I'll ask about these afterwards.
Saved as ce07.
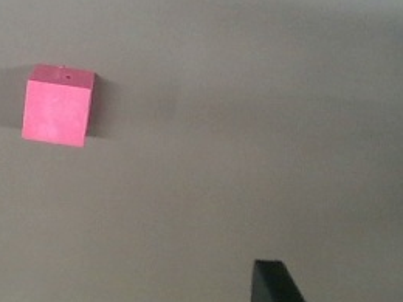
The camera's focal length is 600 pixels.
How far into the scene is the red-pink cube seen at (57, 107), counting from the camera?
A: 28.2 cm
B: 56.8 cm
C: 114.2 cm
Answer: B
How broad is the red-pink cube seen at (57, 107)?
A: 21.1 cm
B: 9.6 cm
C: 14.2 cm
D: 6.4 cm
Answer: D
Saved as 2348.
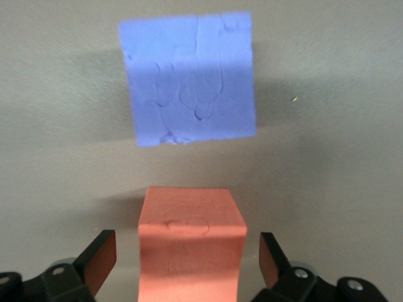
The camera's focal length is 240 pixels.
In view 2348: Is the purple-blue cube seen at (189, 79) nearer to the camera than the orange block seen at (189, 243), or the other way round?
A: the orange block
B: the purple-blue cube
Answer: B
